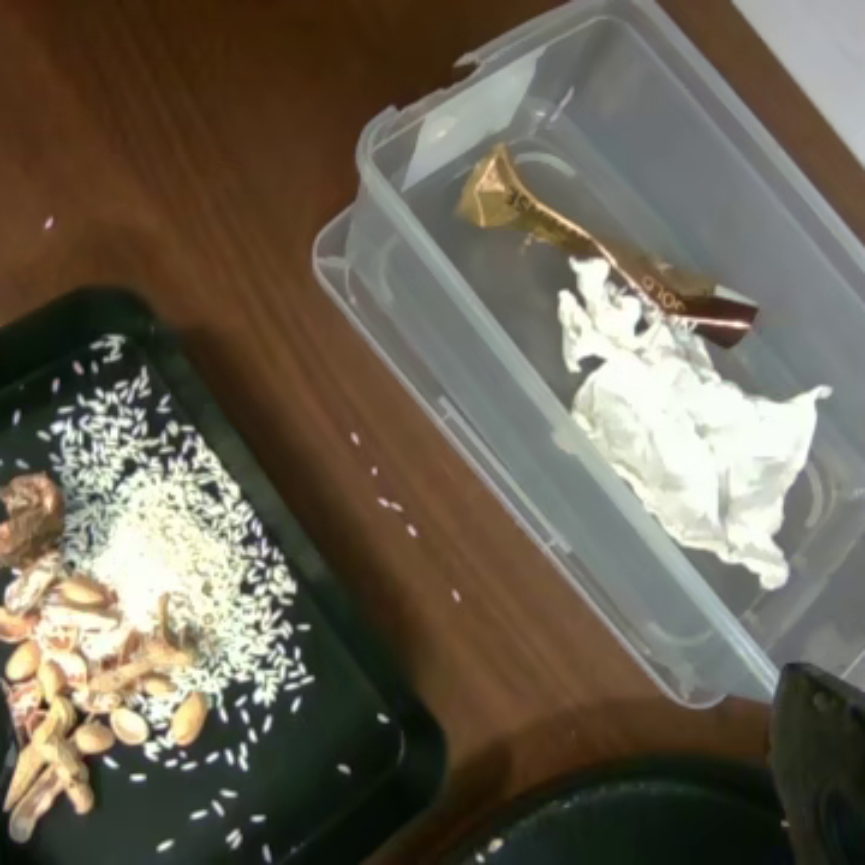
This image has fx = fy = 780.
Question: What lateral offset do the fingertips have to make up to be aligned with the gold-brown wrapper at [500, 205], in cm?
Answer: 5.5 right

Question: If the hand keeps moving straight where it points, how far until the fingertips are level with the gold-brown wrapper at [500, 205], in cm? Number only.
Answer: 36.6

